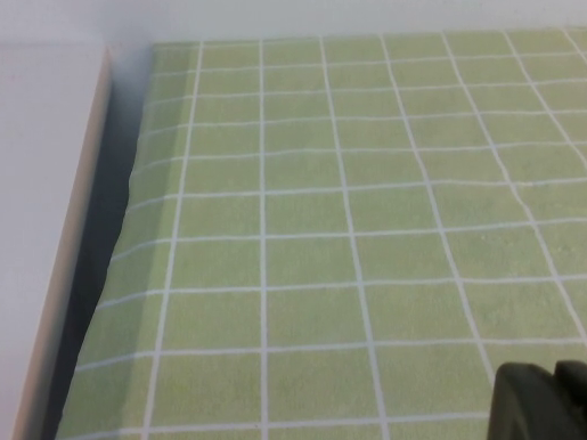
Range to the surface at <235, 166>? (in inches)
It's roughly 17.4 inches from the lens.
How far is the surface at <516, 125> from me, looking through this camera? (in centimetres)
It's about 47.0 centimetres away.
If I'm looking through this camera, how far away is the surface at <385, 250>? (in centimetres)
37.1 centimetres or so.
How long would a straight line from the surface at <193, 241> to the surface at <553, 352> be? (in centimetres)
My estimate is 19.3 centimetres.
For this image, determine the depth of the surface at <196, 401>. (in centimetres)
The camera is 29.3 centimetres from the surface at <196, 401>.
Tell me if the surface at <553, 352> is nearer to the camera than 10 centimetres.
No
